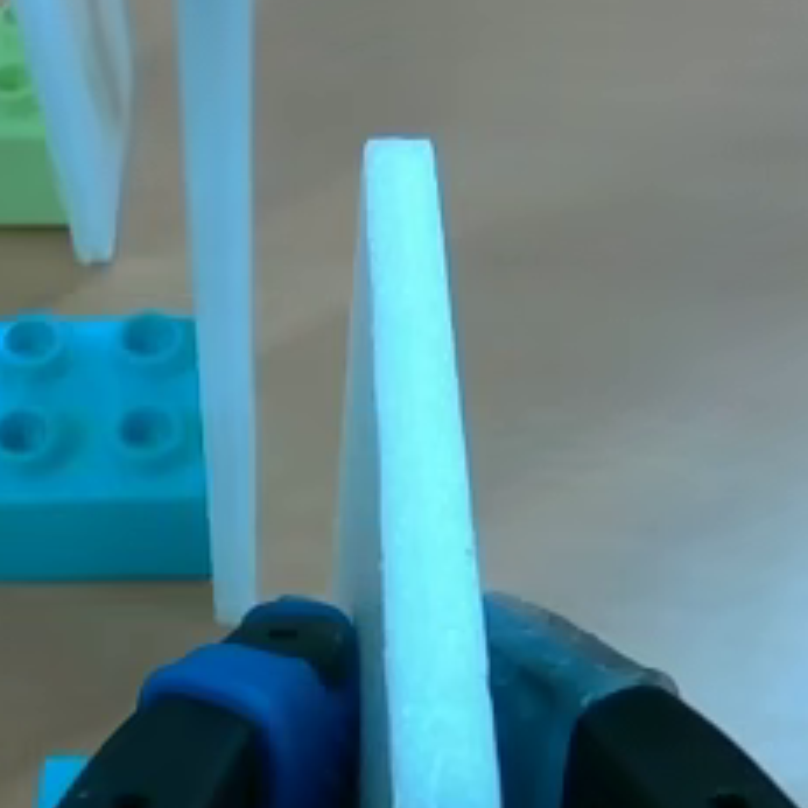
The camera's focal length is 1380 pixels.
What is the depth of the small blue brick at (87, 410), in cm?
18.2
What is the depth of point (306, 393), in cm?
20.4
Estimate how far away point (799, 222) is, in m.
0.226
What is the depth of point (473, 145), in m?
0.231
